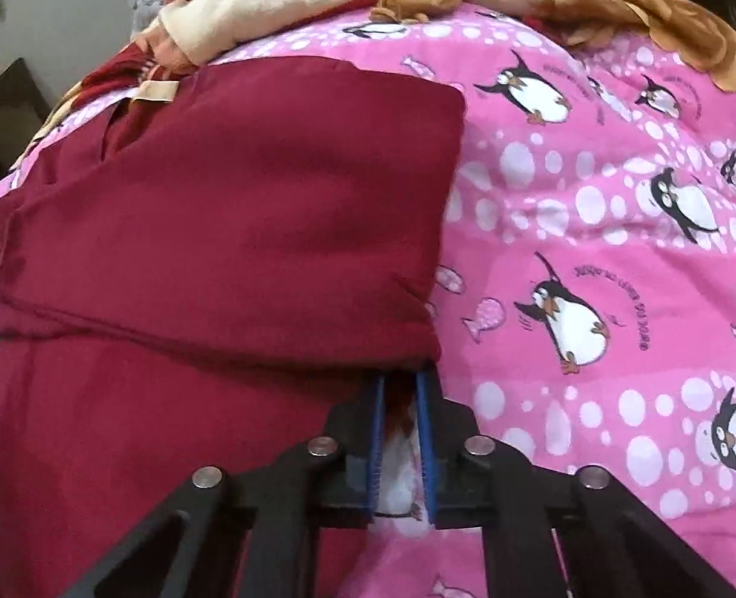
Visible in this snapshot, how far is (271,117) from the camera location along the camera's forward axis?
0.491 feet

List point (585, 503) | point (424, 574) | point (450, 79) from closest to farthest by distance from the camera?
point (585, 503) → point (424, 574) → point (450, 79)

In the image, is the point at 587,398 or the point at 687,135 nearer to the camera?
the point at 587,398

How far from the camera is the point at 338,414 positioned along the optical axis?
0.096 meters

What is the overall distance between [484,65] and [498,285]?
13.5 cm

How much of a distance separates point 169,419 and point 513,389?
0.147 metres

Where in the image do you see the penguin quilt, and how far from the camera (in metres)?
(644,265), 0.149 metres

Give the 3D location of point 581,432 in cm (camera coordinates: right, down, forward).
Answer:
(8.7, 5.8, 13.1)

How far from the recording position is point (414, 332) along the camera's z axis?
11.7cm

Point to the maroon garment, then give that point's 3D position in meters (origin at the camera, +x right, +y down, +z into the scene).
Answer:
(208, 209), at (-0.076, -0.041, 0.161)

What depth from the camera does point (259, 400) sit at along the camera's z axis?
13.8cm

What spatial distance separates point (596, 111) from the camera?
16.2cm

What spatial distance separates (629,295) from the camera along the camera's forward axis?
0.148m

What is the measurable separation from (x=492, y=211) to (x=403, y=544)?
0.154m

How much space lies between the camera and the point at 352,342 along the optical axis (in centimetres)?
11.9

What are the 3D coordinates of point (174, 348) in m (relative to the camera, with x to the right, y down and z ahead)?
(-0.087, 0.023, 0.151)

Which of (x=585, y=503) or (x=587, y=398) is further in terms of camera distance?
(x=587, y=398)

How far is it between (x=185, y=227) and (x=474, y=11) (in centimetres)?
28.9

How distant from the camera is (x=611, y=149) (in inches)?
6.26
